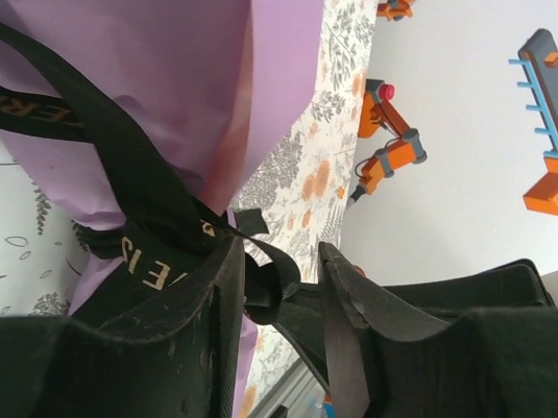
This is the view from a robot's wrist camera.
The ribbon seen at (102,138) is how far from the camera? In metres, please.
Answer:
0.131 metres.
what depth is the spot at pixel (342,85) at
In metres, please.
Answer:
0.493 metres.
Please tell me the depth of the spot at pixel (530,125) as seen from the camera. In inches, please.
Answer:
22.1 inches.
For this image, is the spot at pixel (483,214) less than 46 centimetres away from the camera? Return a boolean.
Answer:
False
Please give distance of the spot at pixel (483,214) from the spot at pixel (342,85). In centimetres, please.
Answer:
29.8 centimetres.
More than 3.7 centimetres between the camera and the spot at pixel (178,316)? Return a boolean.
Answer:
True
